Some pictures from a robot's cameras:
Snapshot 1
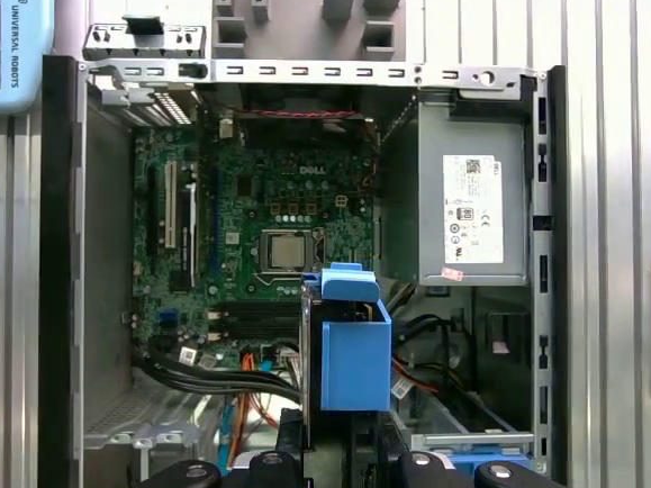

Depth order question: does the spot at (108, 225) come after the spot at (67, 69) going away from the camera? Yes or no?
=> Yes
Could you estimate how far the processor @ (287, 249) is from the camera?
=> It's 44.7 centimetres away.
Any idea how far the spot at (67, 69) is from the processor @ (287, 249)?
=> approx 23.9 centimetres
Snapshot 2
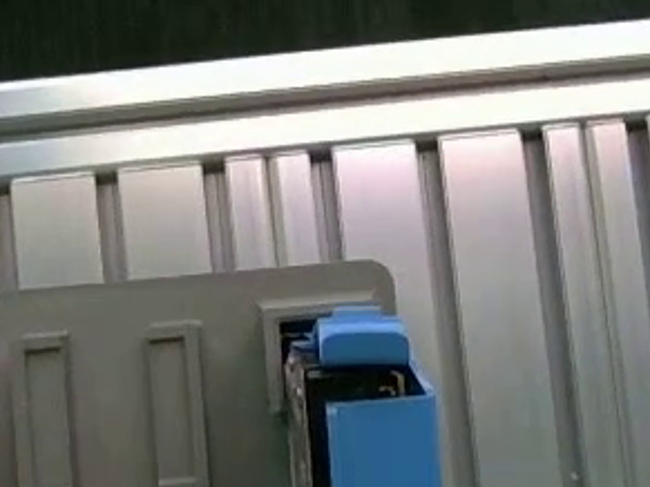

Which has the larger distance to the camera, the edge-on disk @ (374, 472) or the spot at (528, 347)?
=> The spot at (528, 347), it's more distant.
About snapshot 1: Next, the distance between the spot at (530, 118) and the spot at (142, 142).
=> They're about 35.5 centimetres apart.
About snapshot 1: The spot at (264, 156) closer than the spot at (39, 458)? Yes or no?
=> No
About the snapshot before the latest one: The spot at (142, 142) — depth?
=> Its depth is about 44.5 centimetres.
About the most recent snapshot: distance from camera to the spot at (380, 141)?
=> Close to 33.1 centimetres.
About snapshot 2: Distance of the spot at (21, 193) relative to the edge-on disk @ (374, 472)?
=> 20.8 centimetres or so.
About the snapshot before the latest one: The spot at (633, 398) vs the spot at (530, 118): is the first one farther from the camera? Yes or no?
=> Yes
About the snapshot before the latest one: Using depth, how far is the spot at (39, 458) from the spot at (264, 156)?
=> I get 31.3 centimetres.
